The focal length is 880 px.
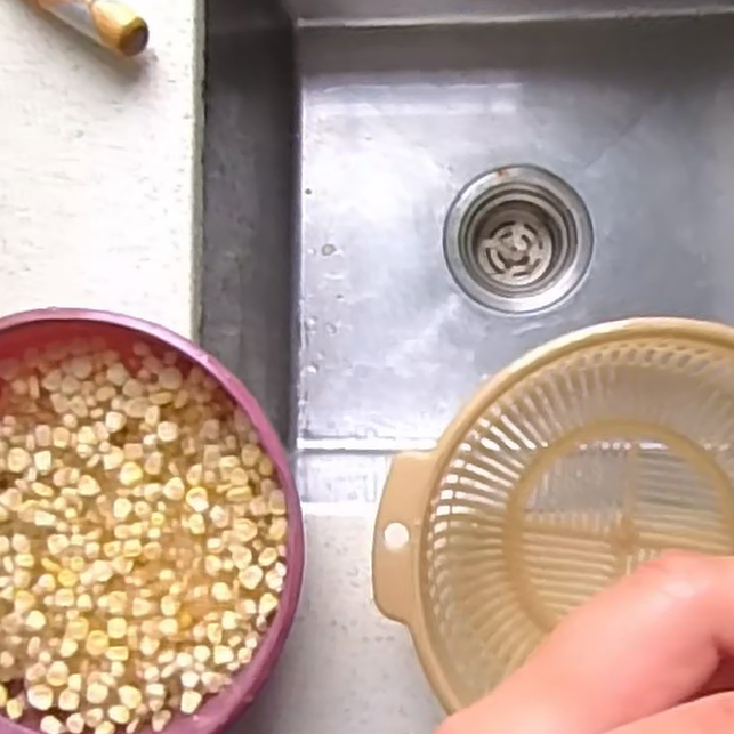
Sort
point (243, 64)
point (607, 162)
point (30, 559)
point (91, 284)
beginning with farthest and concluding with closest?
point (607, 162) → point (243, 64) → point (91, 284) → point (30, 559)

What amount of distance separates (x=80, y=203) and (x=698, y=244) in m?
0.43

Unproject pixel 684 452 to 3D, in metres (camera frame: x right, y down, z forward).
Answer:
(0.158, 0.042, 0.435)

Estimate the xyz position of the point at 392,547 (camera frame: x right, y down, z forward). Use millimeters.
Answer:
(11, 77, 377)

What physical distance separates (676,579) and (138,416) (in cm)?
32.0

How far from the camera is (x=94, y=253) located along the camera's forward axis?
18.50 inches

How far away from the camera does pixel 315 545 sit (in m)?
0.45

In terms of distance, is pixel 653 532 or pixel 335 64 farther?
pixel 335 64

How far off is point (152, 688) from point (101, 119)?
0.957ft

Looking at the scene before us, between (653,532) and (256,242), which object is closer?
(653,532)

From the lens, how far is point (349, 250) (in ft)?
2.21

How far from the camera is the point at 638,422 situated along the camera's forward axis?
1.440 feet

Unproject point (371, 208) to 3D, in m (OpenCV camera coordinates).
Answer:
(0.004, -0.122, 0.675)

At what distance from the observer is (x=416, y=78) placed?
67.1 centimetres

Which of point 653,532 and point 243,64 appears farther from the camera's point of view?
point 243,64

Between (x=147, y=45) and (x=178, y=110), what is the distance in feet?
0.12

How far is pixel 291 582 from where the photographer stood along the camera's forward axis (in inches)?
15.05

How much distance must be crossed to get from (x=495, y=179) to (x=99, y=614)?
0.42 m

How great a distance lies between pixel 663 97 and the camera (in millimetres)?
650

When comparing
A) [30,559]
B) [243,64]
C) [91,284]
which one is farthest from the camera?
[243,64]

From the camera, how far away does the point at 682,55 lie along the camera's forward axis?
645 mm

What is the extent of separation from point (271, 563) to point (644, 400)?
7.84 inches

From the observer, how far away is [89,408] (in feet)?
1.37
